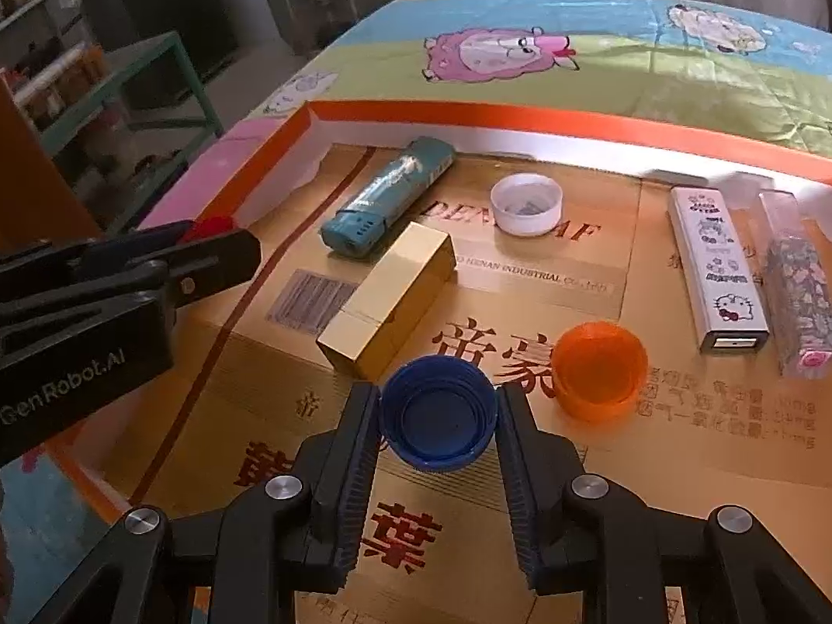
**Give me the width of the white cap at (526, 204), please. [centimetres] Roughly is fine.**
3 cm

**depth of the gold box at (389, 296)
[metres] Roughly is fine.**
0.16 m

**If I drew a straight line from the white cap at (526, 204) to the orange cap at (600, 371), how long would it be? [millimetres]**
85 mm

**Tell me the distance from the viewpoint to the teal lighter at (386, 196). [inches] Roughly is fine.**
8 in

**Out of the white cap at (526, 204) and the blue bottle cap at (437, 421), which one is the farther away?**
the white cap

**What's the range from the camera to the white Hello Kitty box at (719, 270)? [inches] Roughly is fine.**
6 in

